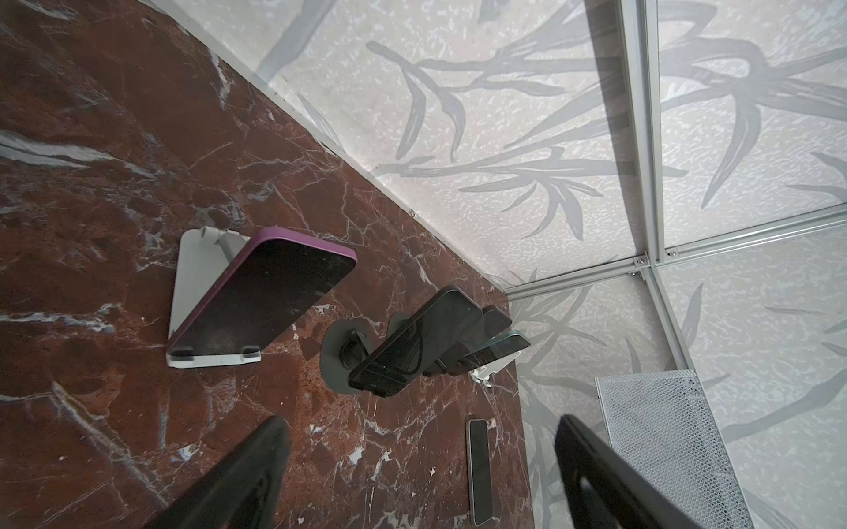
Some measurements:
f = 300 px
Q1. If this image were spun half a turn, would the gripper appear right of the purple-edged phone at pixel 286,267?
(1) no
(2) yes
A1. 1

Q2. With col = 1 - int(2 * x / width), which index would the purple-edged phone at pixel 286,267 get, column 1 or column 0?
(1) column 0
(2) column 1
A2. 2

